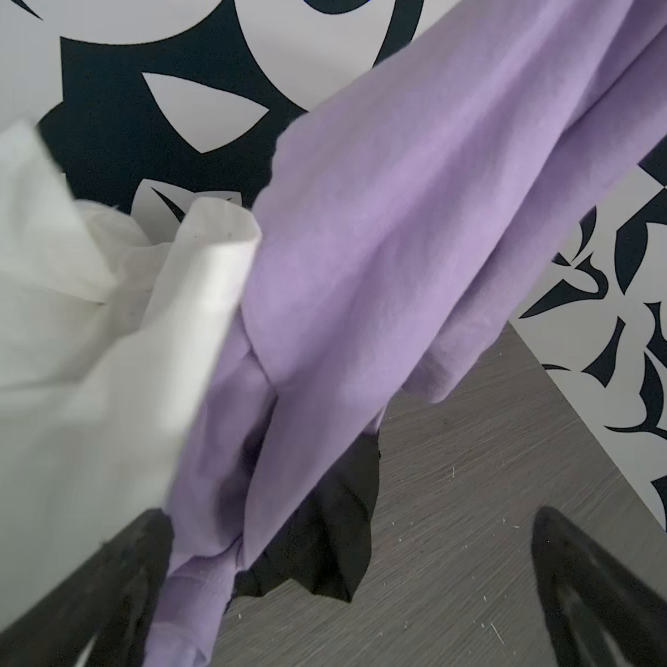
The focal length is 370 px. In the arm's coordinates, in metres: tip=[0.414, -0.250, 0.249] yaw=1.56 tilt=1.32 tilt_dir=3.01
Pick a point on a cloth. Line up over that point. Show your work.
Cloth: at (438, 177)
Spot straight below the gripper: (181, 665)
Gap right in the image ~ 0.008 m
Gap up in the image ~ 0.090 m
Image right, in the arm's axes = (cos(yaw), sin(yaw)) = (cos(1.56), sin(1.56)) = (0.011, 1.000)
Image up, in the arm's axes = (-sin(yaw), cos(yaw)) = (-1.000, 0.011)
Move = gap right * image right + gap up * image up = 0.008 * (0.011, 1.000) + 0.090 * (-1.000, 0.011) = (-0.090, 0.009) m
Target = tip + move = (0.414, -0.250) + (-0.090, 0.009) = (0.324, -0.241) m
Length of the move = sqrt((-0.090)**2 + 0.009**2) = 0.090 m
Lined up before the move (within 0.02 m)? 0.090 >= 0.02, so no
